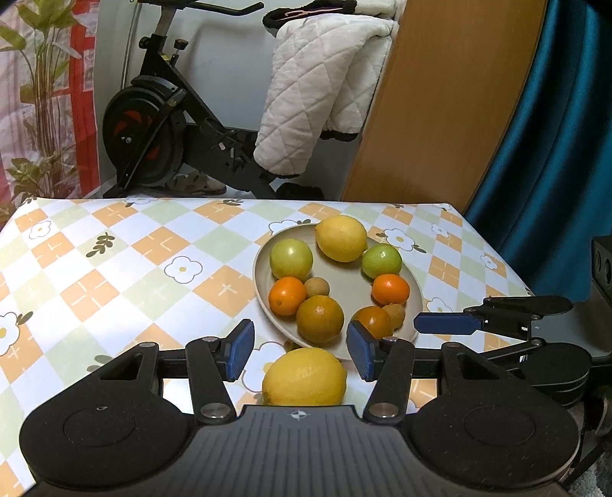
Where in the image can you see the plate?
[264, 268]
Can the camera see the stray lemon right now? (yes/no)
yes
